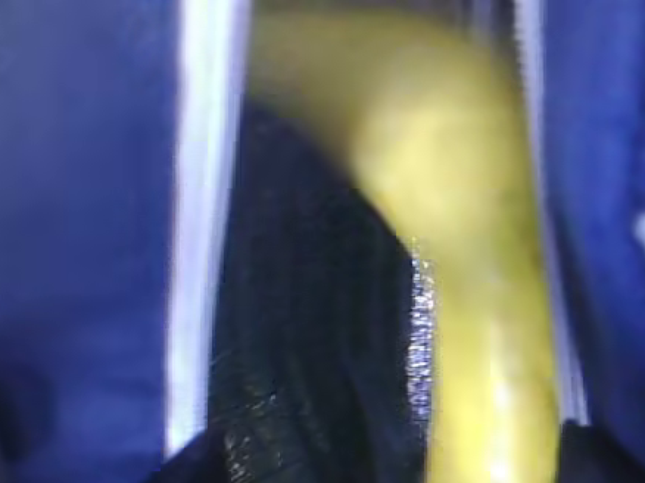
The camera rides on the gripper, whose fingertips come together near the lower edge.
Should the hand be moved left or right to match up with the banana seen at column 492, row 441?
right
